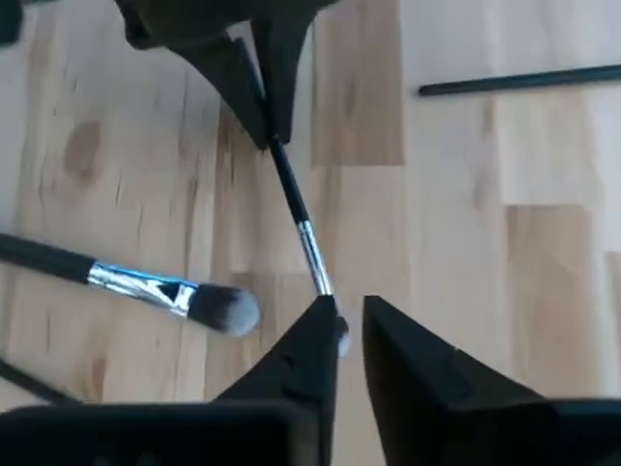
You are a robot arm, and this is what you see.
Q: If this photo were printed on thin paper, held up to a light and viewed from the back, on which side would the silver ferrule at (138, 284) be: right or left?
A: right
Q: Hit the silver ferrule from its left side, as seen in the image: would it move toward the picture's middle?
A: yes
